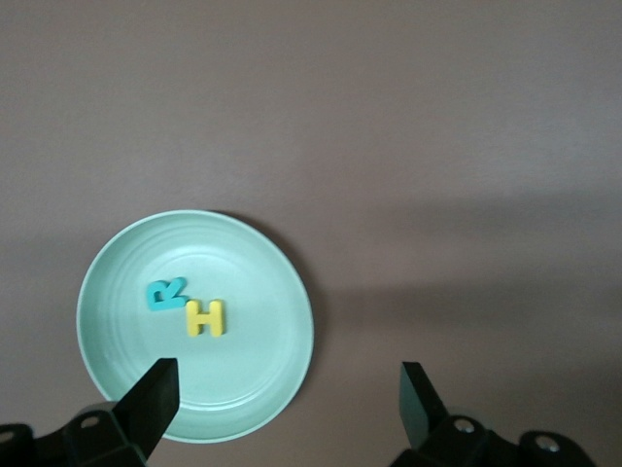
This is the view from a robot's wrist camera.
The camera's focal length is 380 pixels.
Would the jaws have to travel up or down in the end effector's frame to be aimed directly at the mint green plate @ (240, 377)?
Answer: Down
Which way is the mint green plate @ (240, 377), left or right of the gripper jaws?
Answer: Left
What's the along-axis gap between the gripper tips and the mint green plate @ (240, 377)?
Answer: 16.2 cm
